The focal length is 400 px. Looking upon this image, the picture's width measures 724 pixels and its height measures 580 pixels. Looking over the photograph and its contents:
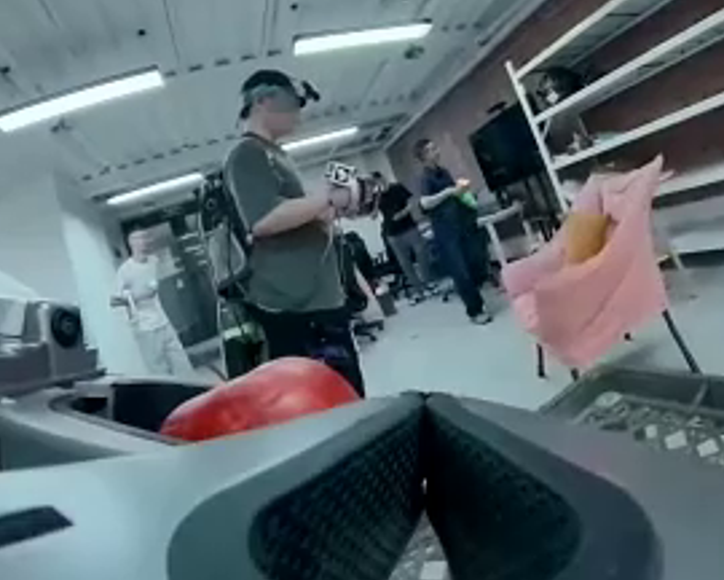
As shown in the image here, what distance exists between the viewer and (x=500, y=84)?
4080 mm

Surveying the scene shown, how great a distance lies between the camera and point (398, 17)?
328.3 cm

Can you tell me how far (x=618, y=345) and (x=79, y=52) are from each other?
13.373 feet

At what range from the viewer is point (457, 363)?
2888 mm

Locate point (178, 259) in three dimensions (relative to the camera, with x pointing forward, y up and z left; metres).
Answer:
(6.043, 0.389, 2.795)

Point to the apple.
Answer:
(264, 401)

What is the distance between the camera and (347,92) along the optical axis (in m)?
4.891

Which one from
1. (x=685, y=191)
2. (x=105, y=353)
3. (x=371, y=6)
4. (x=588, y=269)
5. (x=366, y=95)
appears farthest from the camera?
(x=366, y=95)

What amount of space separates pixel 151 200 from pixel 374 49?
3780 millimetres

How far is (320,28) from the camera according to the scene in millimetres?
3160

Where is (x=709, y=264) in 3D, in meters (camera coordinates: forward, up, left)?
(2.220, 0.058, -2.384)

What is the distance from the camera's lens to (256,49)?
3.218 meters

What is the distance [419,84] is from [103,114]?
376.7 cm

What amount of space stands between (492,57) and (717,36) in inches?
104.99

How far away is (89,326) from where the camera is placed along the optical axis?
414.1 centimetres

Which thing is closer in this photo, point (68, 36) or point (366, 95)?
point (68, 36)

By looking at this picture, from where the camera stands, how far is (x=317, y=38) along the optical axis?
268.8 cm

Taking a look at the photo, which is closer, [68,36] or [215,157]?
[68,36]
